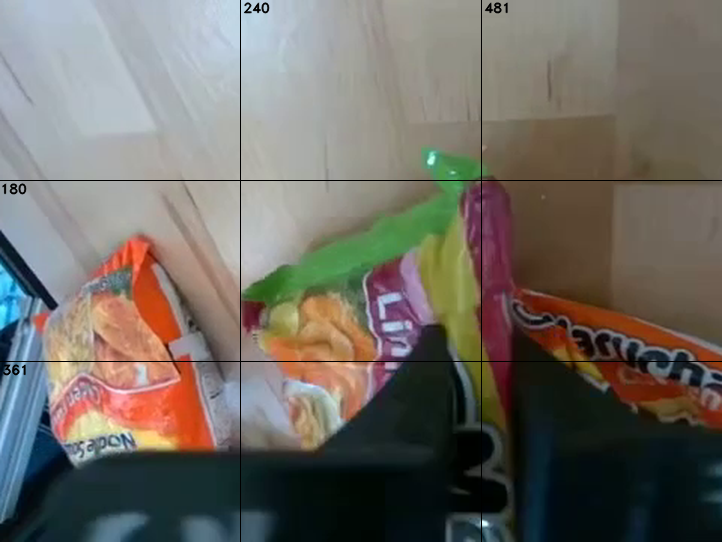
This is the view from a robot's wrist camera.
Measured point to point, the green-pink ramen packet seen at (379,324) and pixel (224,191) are 8.1 cm apart.
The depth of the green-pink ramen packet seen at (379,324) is 11.5 cm.
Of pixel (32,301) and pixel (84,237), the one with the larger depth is pixel (32,301).
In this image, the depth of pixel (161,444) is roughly 22.6 cm.
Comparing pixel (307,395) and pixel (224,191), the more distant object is pixel (224,191).
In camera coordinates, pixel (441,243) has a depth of 10.2 cm.
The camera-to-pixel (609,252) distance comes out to 10.5 cm.
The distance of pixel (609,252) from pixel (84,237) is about 23.1 cm.
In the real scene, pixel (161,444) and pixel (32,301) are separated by 17.2 cm, point to point.
